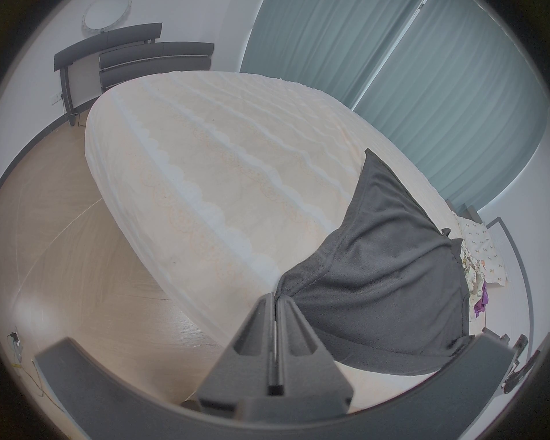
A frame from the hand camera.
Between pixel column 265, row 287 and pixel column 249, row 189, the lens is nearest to pixel column 265, row 287.
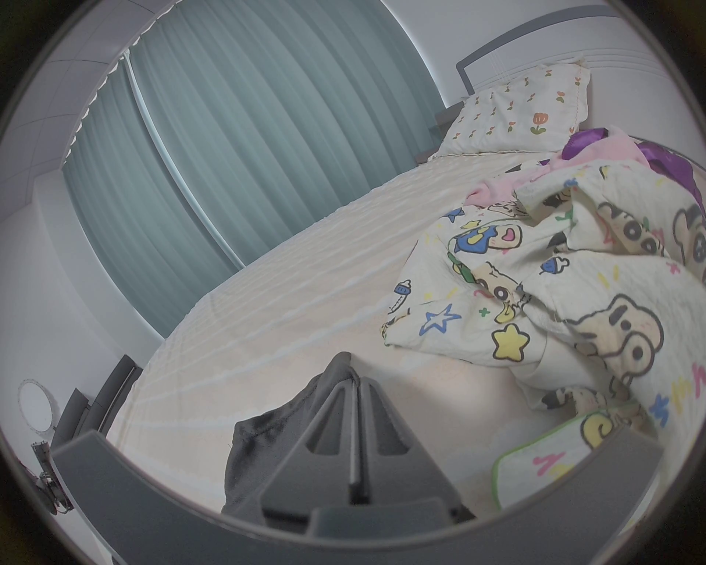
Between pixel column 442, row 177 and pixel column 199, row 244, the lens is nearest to pixel column 442, row 177.
